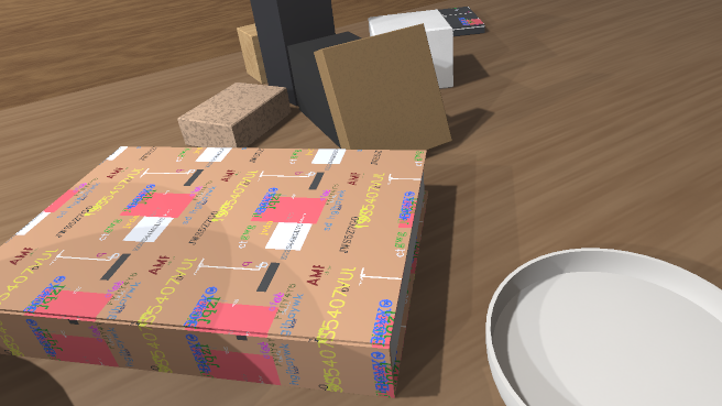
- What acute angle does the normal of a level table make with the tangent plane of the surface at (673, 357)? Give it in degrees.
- Approx. 90 deg
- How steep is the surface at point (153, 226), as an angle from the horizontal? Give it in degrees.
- Approx. 0 deg
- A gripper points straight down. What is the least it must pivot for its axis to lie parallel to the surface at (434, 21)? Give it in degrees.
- Approx. 90 deg
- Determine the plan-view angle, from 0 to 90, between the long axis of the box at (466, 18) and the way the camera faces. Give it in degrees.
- Approx. 2 deg
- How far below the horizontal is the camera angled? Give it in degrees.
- Approx. 35 deg
